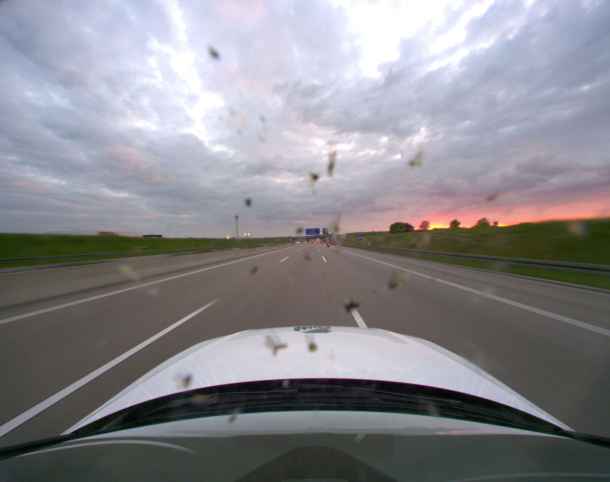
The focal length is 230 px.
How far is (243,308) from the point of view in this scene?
5279 millimetres

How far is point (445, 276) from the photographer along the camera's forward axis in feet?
30.5

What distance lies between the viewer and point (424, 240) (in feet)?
85.9

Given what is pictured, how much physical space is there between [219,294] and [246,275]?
3.60 meters

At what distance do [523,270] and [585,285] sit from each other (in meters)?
2.92

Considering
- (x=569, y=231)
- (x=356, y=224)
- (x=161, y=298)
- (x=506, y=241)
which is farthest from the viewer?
(x=356, y=224)

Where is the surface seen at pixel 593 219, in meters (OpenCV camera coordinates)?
(14.21, -0.97, 11.40)

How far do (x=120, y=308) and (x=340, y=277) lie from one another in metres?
7.01

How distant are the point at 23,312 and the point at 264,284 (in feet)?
18.6

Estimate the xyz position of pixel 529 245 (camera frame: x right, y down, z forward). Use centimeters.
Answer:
(1246, 32, 1292)

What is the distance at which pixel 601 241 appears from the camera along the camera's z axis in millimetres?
10045

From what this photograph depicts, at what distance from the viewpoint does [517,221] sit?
1551cm

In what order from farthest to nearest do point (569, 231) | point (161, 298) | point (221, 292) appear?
point (569, 231) > point (221, 292) > point (161, 298)

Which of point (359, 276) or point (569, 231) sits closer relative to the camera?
point (359, 276)

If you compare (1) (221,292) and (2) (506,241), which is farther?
(2) (506,241)

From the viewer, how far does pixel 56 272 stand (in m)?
6.74

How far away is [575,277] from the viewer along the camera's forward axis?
7694mm

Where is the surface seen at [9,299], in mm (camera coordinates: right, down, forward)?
(-7353, 1440, 5598)

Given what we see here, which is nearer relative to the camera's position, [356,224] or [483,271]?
[483,271]

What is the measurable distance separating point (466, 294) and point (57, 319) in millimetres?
9515

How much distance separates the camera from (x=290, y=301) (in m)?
5.86

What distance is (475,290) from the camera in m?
6.74

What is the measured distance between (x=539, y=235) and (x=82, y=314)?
20.0 metres
